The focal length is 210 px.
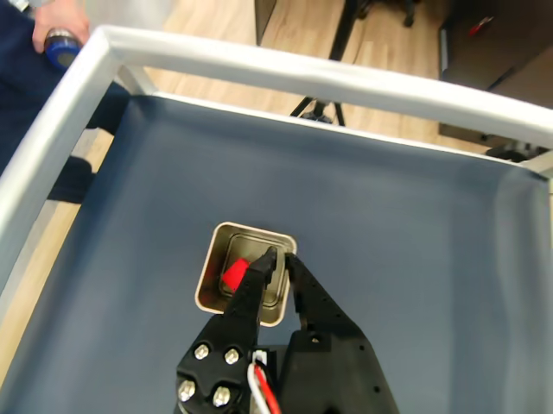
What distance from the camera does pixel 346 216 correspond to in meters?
0.28

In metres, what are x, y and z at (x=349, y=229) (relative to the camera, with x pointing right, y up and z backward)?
(0.102, -0.030, -0.274)

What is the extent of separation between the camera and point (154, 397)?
222mm

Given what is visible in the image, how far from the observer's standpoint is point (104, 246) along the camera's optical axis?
25.6 centimetres

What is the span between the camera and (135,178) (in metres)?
0.28

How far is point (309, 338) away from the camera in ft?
0.26

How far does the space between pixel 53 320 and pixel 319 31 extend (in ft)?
4.97

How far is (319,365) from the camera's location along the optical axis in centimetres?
7.1

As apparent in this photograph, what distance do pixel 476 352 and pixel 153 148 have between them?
462 mm

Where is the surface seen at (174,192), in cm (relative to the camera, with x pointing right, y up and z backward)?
(-12.5, 1.8, -27.8)

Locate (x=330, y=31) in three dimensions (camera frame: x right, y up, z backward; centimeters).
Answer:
(33.0, 96.4, -115.9)

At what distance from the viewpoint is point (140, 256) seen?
257 millimetres

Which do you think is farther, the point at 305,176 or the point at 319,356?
the point at 305,176

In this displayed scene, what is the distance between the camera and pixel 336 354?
0.242 feet

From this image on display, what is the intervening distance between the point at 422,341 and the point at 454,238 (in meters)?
0.13

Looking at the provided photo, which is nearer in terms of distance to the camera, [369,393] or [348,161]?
[369,393]

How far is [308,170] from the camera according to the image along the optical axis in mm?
292

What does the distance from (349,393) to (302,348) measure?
18 mm

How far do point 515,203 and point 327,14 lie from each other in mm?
1436

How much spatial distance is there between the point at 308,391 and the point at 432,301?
26.4 cm

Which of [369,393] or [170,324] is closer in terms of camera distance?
[369,393]
